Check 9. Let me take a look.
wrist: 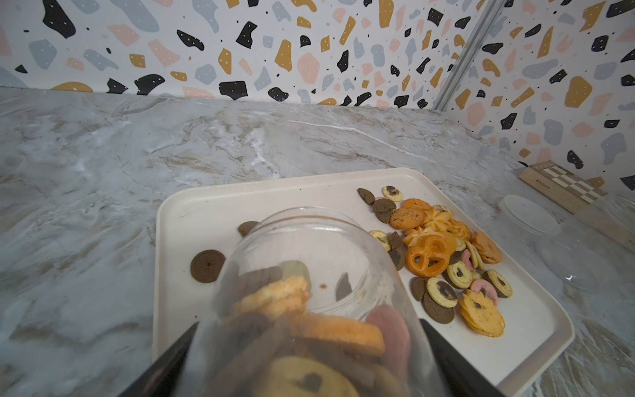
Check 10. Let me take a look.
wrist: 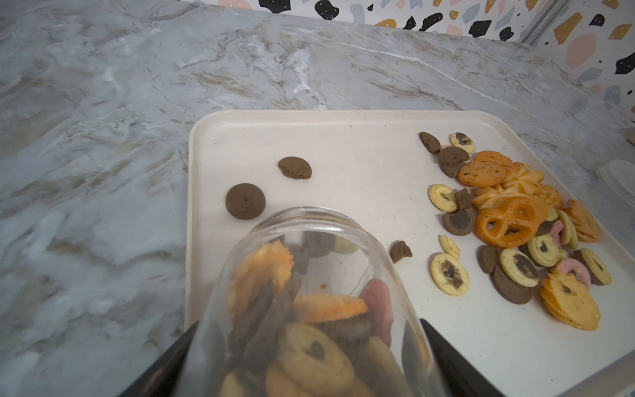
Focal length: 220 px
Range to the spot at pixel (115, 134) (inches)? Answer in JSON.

{"estimate_in": 7.3}

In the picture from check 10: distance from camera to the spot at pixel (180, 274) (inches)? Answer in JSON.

{"estimate_in": 5.5}

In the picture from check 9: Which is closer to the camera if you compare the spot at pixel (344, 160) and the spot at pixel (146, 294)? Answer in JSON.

{"estimate": "spot at pixel (146, 294)"}

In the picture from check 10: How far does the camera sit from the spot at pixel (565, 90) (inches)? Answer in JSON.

{"estimate_in": 17.5}

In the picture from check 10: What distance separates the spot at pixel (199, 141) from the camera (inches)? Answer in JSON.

{"estimate_in": 7.5}

